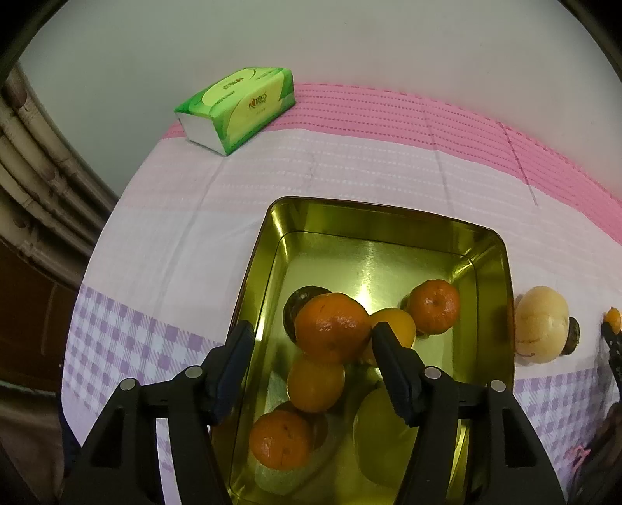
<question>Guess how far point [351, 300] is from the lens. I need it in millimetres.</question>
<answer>120 mm</answer>
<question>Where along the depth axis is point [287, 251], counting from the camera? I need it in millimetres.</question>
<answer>187 mm</answer>
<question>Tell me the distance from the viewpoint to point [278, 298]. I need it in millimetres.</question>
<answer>173 mm</answer>
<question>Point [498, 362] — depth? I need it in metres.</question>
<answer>0.112 m</answer>
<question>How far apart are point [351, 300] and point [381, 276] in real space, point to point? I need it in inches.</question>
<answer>2.6 in</answer>
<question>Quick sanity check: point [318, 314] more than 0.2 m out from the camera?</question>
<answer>no</answer>
